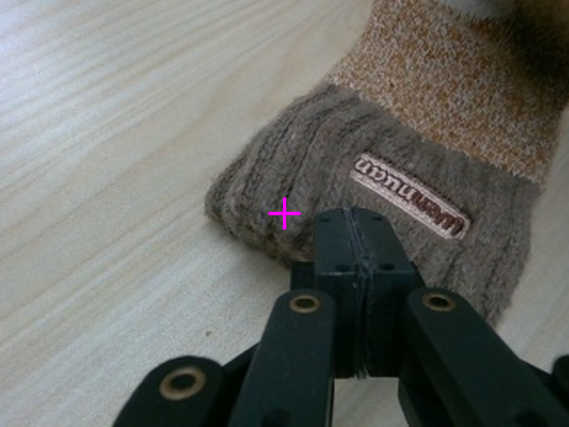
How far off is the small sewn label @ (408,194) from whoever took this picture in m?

About 0.112 m from the camera.

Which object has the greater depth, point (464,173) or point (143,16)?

I'd go with point (143,16).

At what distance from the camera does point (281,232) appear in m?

Roughly 0.097 m from the viewpoint.

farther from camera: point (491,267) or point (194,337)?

It's point (194,337).

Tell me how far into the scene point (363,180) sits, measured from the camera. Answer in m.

Estimated at 0.111 m.

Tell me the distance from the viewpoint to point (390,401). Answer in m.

The camera is 0.116 m from point (390,401).

